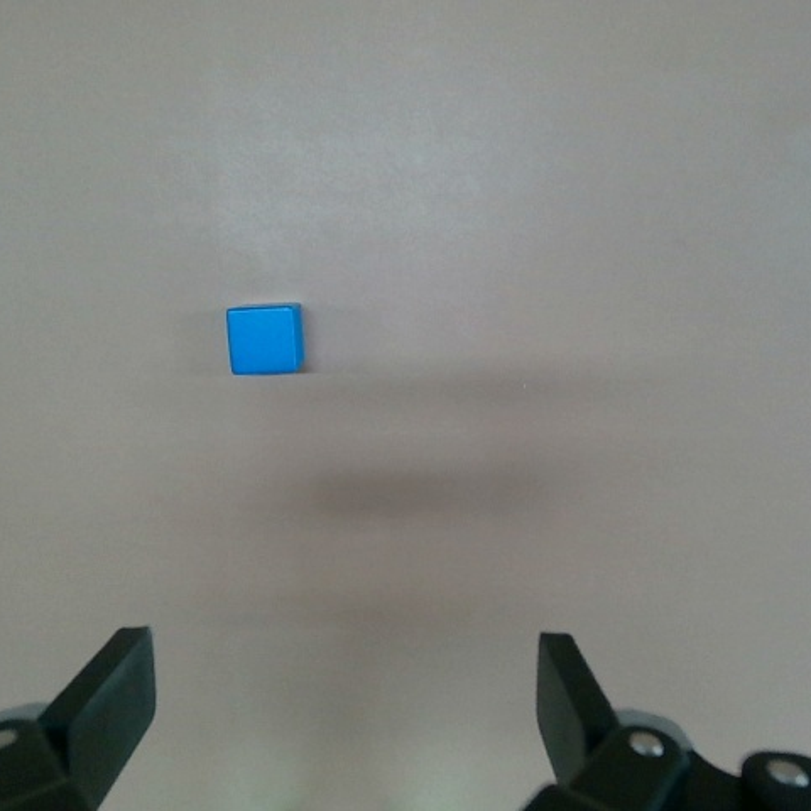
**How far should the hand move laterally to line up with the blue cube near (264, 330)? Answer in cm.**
8.2 cm left.

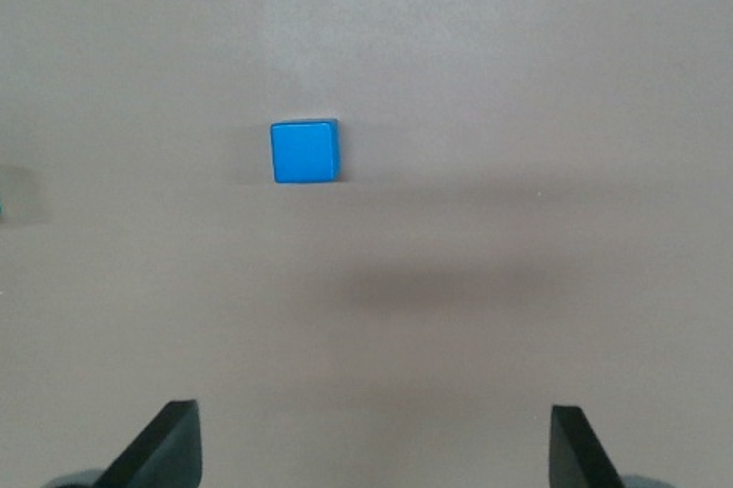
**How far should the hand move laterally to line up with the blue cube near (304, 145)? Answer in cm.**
8.1 cm left.

